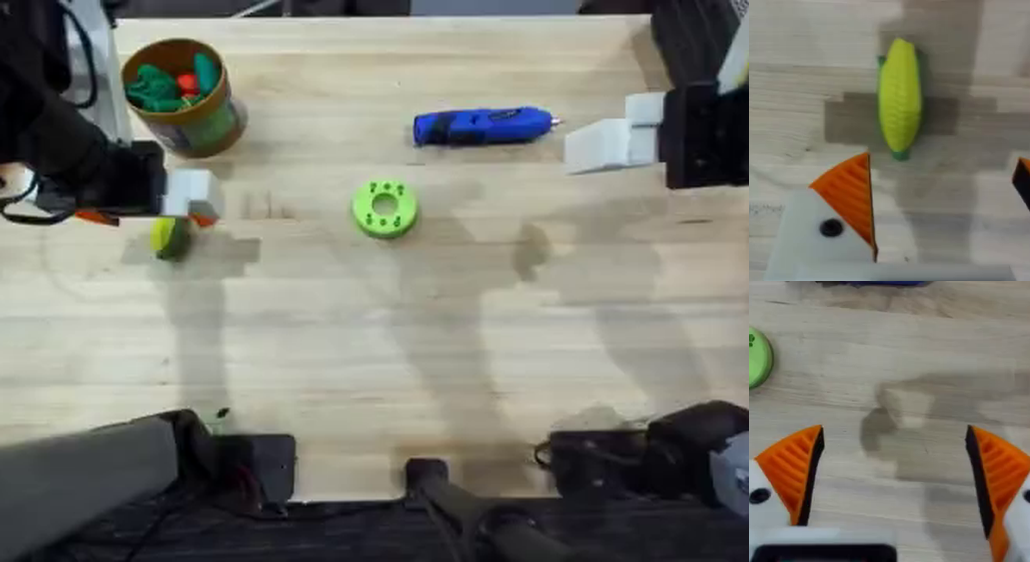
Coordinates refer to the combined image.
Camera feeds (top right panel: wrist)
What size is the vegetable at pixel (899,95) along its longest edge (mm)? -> 95 mm.
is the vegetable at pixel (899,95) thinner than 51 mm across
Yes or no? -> Yes.
